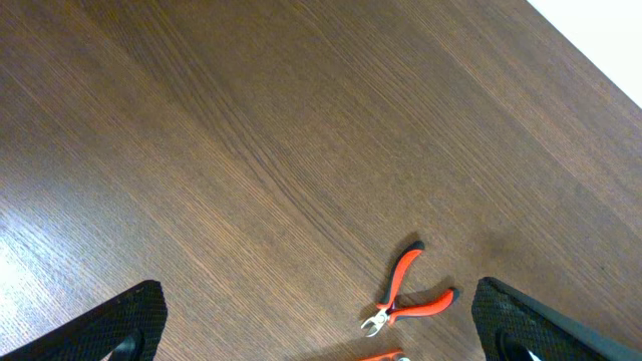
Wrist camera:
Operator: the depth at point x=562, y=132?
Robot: ~0.413 metres
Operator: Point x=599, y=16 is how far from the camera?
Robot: ~0.395 metres
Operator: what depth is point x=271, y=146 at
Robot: ~0.355 metres
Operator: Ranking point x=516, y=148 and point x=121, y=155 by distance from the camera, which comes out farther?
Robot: Point x=516, y=148
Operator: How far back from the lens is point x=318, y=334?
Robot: ~0.329 metres
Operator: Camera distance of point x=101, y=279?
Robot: ~0.310 metres
